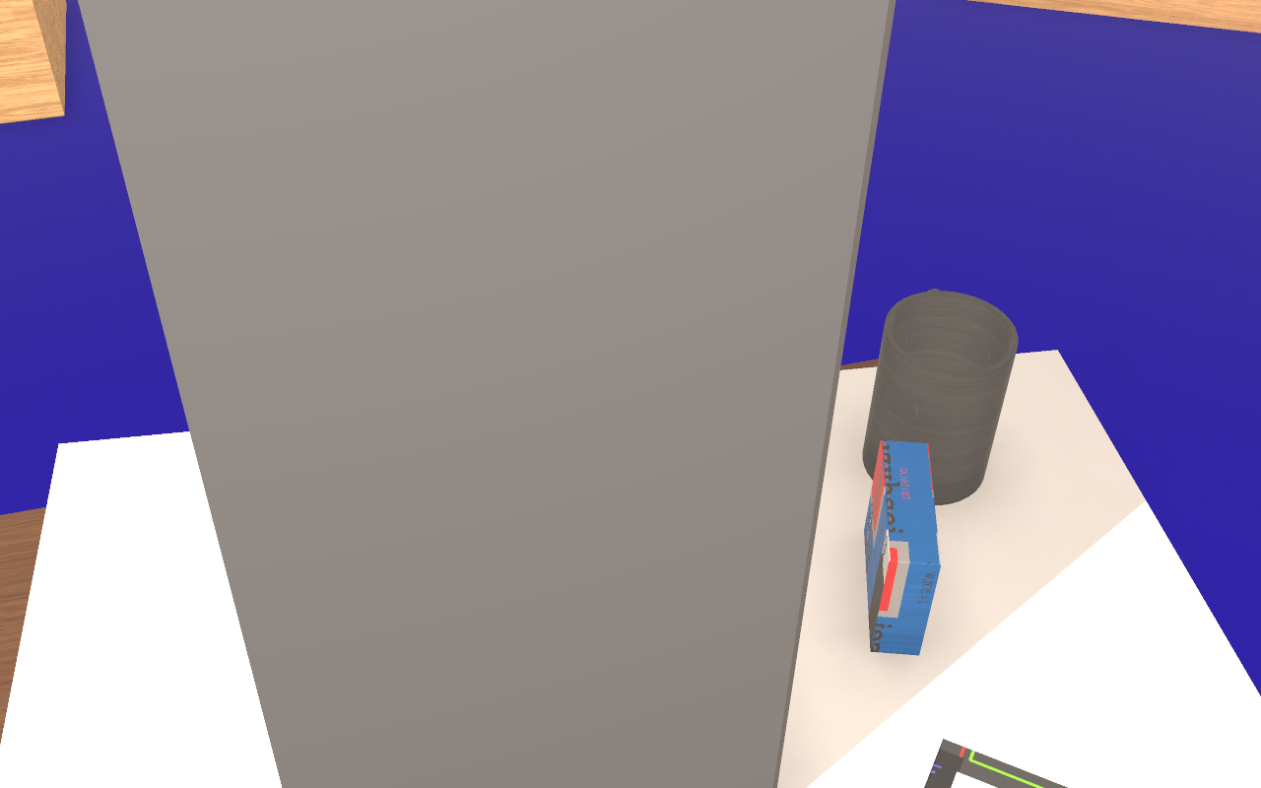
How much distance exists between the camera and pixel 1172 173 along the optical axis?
8.910 feet

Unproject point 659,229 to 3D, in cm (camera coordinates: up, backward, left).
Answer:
(5.1, -44.7, -0.9)

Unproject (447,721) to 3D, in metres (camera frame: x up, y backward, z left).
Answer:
(-0.136, -0.598, 0.076)

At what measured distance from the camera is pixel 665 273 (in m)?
0.459

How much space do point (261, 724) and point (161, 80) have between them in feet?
1.394

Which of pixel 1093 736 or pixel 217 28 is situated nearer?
pixel 217 28

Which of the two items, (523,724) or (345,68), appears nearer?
(345,68)

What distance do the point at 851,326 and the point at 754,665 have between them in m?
1.797

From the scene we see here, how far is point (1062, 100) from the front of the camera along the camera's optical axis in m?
2.908

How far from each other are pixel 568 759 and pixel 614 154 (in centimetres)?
30.9

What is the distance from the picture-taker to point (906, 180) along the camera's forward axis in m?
2.683

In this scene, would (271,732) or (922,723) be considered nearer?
(271,732)

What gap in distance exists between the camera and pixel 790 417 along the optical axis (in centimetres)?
51.1

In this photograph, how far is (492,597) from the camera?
0.550 m

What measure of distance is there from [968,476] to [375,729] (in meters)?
0.398

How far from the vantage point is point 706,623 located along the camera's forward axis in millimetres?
582

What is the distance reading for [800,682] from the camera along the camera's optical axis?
751 millimetres
